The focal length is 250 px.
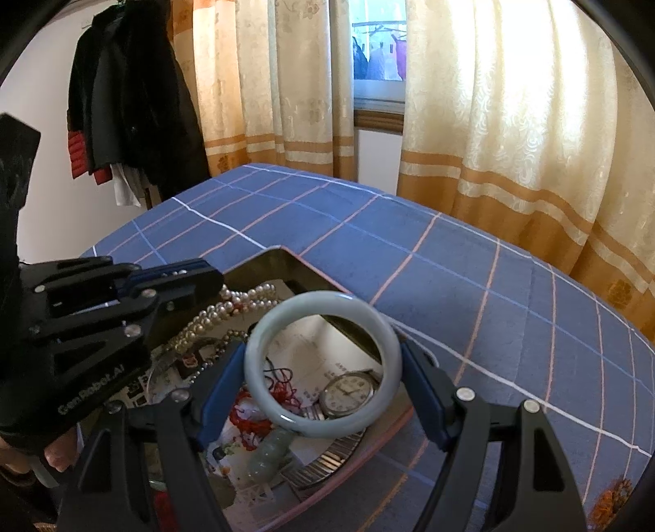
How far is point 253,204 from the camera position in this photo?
34.4cm

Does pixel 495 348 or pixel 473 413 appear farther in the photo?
pixel 495 348

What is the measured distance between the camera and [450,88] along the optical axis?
408mm

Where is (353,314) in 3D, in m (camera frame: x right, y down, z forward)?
(0.017, 0.017, 0.121)

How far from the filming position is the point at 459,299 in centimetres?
20.1

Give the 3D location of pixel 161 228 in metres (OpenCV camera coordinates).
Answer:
(-0.241, -0.077, 0.322)

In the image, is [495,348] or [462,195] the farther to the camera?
[462,195]

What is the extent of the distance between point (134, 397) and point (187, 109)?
3.514ft

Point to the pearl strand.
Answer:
(229, 307)

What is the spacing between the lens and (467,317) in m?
0.186

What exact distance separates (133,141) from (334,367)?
97.4 centimetres

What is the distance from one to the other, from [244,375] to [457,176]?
2.229ft

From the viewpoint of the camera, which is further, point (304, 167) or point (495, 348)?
point (304, 167)

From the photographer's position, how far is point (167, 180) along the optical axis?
832mm

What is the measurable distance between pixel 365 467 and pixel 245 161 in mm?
1094

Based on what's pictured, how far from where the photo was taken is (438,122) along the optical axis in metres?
0.477

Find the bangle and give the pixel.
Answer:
(262, 340)

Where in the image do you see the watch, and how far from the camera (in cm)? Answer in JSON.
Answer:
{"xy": [348, 391], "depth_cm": 14.0}

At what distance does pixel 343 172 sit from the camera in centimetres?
74.5

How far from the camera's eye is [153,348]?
6.14 inches
